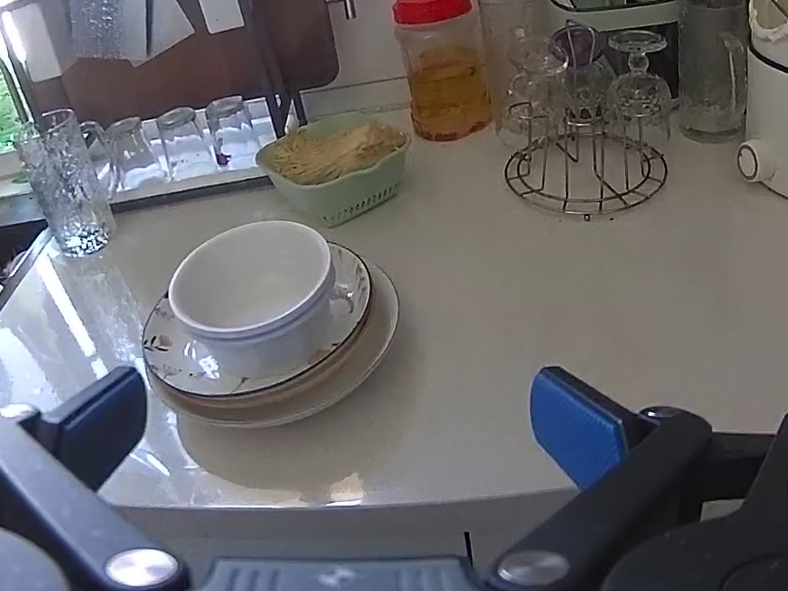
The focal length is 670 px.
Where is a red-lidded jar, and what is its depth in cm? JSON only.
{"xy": [436, 35], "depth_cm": 73.2}
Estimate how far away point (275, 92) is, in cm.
78.0
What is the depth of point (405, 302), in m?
0.548
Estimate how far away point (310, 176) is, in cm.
66.7
